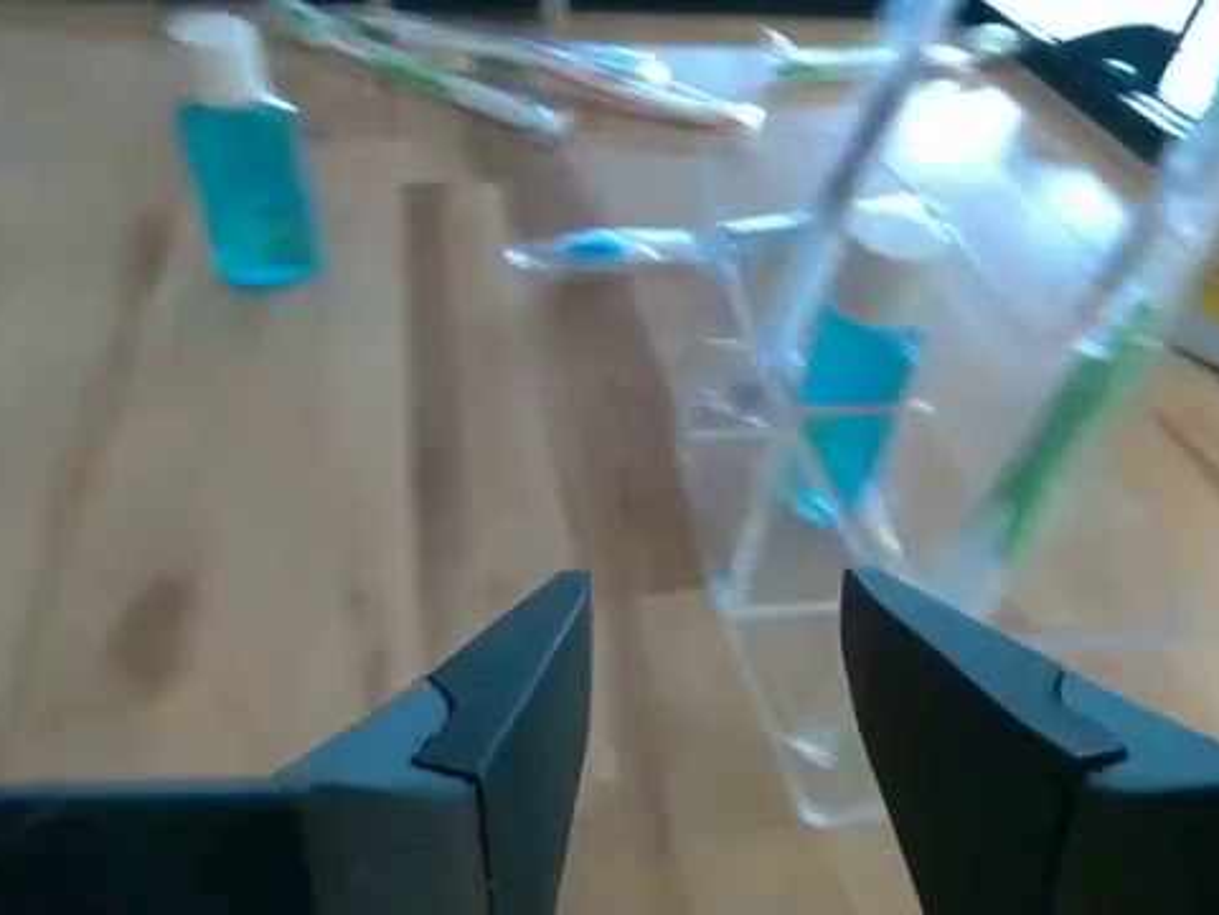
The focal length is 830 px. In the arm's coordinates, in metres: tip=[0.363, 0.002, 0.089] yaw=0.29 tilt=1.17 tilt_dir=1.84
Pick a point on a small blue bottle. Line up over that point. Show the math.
Small blue bottle: at (237, 118)
Going straight down, the gripper lands at: (676, 863)
Gap right in the picture ~ -0.137 m
Gap up in the picture ~ 0.187 m
Picture right, in the arm's axes = (cos(yaw), sin(yaw)) = (cos(0.29), sin(0.29)) = (0.958, 0.286)
Picture up, in the arm's axes = (-sin(yaw), cos(yaw)) = (-0.286, 0.958)
Move = gap right * picture right + gap up * picture up = -0.137 * (0.958, 0.286) + 0.187 * (-0.286, 0.958) = (-0.185, 0.140) m
Goal = tip + move = (0.363, 0.002) + (-0.185, 0.140) = (0.178, 0.142) m
Distance to move = sqrt((-0.185)**2 + 0.140**2) = 0.232 m
Lined up before the move (within 0.02 m)? 0.232 >= 0.02, so no
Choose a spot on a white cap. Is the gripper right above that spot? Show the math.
White cap: at (219, 39)
Going straight down, the gripper lands at: (676, 863)
Gap right in the picture ~ -0.137 m
Gap up in the picture ~ 0.190 m
Picture right, in the arm's axes = (cos(yaw), sin(yaw)) = (cos(0.29), sin(0.29)) = (0.958, 0.286)
Picture up, in the arm's axes = (-sin(yaw), cos(yaw)) = (-0.286, 0.958)
Move = gap right * picture right + gap up * picture up = -0.137 * (0.958, 0.286) + 0.190 * (-0.286, 0.958) = (-0.186, 0.143) m
Goal = tip + move = (0.363, 0.002) + (-0.186, 0.143) = (0.177, 0.145) m
Distance to move = sqrt((-0.186)**2 + 0.143**2) = 0.235 m
Lined up (within 0.02 m)? 0.235 >= 0.02, so no
